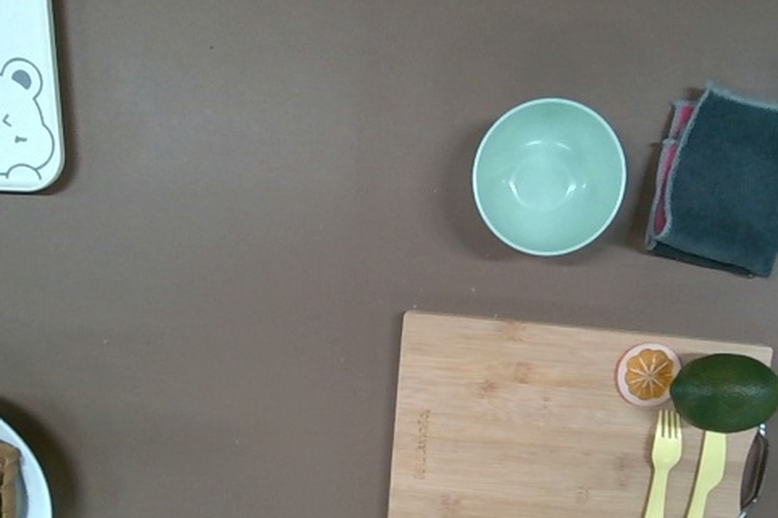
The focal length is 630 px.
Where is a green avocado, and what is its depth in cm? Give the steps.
Pixel: (723, 394)
Opposite edges: (726, 354), (726, 431)
Size in the image = 431 - 354 = 77 px
Actual size ≈ 6.3 cm
Distance from the camera = focal length * actual size / size in the image = 630 * 6.3 / 77 = 51.5 cm
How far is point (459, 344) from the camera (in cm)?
55.4
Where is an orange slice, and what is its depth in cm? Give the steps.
Pixel: (649, 367)
Opposite edges: (648, 342), (648, 405)
Size in the image = 405 - 342 = 63 px
Actual size ≈ 5.6 cm
Distance from the camera = focal length * actual size / size in the image = 630 * 5.6 / 63 = 56.0 cm
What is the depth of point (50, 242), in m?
0.564
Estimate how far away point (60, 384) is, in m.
0.590
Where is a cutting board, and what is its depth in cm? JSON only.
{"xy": [523, 452], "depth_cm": 57.1}
